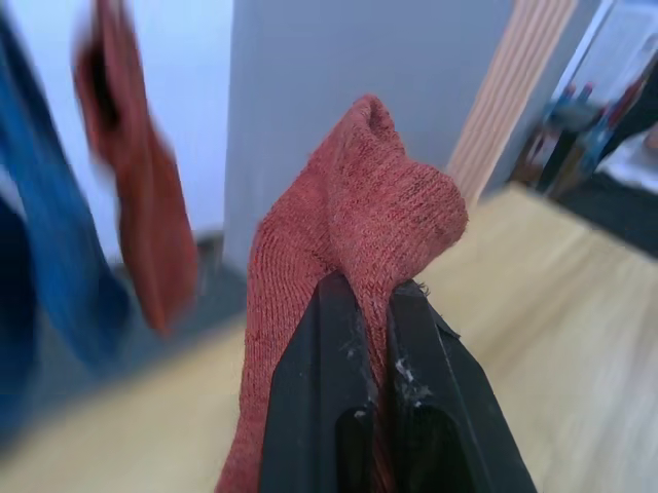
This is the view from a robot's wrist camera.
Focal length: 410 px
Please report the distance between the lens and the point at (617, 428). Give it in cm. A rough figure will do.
22 centimetres
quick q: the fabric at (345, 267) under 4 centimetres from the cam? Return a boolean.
false
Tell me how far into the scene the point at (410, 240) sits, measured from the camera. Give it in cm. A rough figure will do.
8 centimetres
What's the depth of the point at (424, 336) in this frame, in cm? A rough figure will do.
7 centimetres
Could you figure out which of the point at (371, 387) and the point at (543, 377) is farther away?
the point at (543, 377)
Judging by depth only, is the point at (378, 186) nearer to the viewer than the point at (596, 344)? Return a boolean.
true
